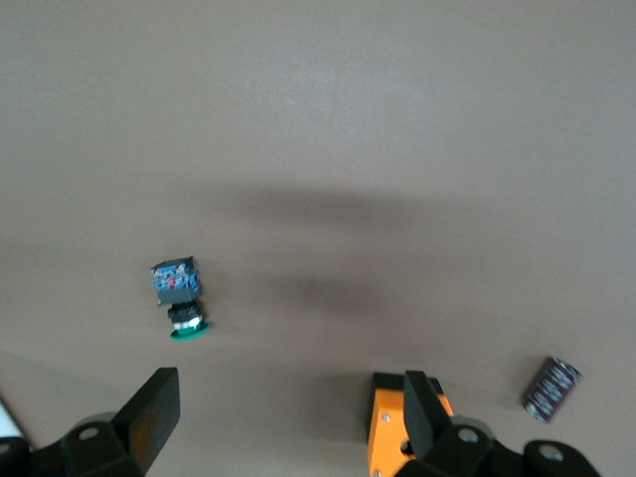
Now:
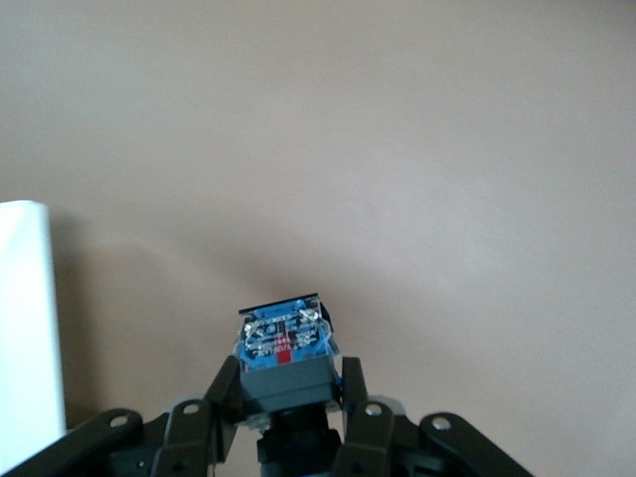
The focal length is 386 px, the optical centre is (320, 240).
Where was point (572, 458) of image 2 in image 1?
[310, 223]
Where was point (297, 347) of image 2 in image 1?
moved
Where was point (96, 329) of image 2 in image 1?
out of view
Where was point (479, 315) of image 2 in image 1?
[181, 127]
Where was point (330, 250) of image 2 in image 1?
[28, 119]
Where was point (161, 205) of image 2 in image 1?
out of view
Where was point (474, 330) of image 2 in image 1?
[183, 142]
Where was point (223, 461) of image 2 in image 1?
on the gripper
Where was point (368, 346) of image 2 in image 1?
[103, 194]
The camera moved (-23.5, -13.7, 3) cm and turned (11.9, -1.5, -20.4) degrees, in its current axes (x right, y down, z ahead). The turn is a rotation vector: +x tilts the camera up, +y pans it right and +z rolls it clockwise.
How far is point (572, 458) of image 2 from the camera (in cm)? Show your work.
In image 1: (310, 223)
Lens distortion: small
With the camera's turn undone = (310, 223) rotated by (-11.9, 1.5, 20.4) degrees = (312, 301)
Parallax in x = 312 - 572 = -260 px
Pixels from centre = 312 - 320 = -8 px
Depth = (focal length * move right - pixels from centre * move ahead) / parallax = (386 * (-23.5) - (-8) * 3) / (-260) = (-9071 - (-24)) / (-260) = -9047 / (-260) = 34.8 cm
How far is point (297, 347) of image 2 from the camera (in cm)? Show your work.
In image 1: it moved, so can't triangulate
Depth ~ 13.7 cm
